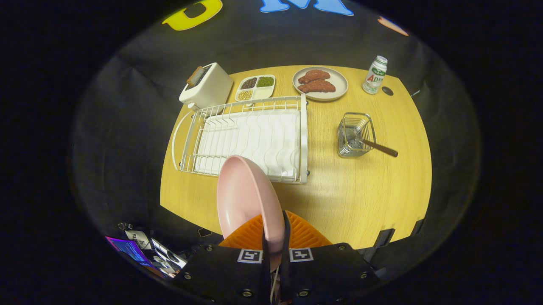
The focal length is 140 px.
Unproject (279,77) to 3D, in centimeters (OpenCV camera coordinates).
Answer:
(1.8, -39.1, 49.4)

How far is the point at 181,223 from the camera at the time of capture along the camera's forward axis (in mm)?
663

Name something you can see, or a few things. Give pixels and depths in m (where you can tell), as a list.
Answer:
- divided tray (256, 87): 0.480 m
- spoon (377, 147): 0.232 m
- pink plate (246, 199)
- bottle (375, 75): 0.276 m
- wire basket (355, 134)
- toaster (206, 85): 0.369 m

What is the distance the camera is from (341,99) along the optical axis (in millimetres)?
408

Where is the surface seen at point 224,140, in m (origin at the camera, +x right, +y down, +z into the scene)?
(-0.174, -0.067, 0.447)

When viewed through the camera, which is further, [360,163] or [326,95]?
[326,95]

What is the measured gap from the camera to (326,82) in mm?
413

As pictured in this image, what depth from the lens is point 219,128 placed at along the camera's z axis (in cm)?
46.6

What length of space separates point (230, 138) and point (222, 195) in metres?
0.256

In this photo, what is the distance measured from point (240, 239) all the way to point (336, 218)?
1.020ft

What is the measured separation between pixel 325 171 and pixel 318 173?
21 mm

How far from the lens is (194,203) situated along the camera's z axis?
42.5cm

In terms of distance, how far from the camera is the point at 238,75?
55.9 centimetres

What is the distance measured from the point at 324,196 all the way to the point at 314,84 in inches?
16.66

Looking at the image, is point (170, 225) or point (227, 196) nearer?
point (227, 196)

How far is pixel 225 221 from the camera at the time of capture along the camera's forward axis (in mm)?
235

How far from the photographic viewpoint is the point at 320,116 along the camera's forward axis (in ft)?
1.337

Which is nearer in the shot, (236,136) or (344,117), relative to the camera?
(344,117)
